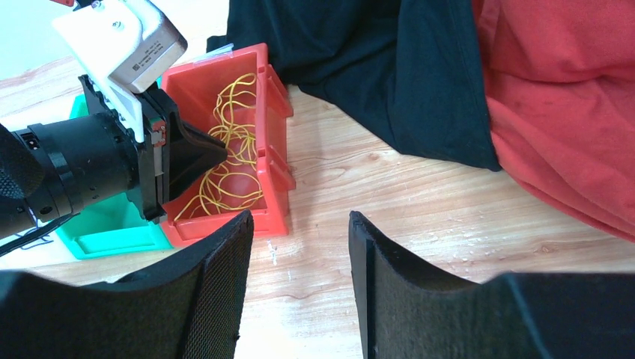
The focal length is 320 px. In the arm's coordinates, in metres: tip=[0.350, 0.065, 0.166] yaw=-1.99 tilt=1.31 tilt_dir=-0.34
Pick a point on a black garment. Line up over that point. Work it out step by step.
Black garment: pixel (377, 55)
Spot straight below the gripper: (359, 270)
Offset right in the picture ≈ 0.037 m
Offset up in the picture ≈ 0.219 m
Picture right, in the arm's axes = (cos(yaw), sin(yaw)) = (cos(-1.99), sin(-1.99)) = (-0.407, -0.913)
Picture up, in the arm's axes = (-sin(yaw), cos(yaw)) = (0.913, -0.407)
Move = offset right × picture right + offset up × picture up = 0.037 × (-0.407, -0.913) + 0.219 × (0.913, -0.407) = (0.185, -0.123) m
Goal = tip + move = (0.350, 0.065) + (0.185, -0.123) = (0.535, -0.058) m
Distance to move = √(0.185² + (-0.123)²) = 0.222 m
Lined up to begin with (within 0.02 m)? 0.222 ≥ 0.02, so no
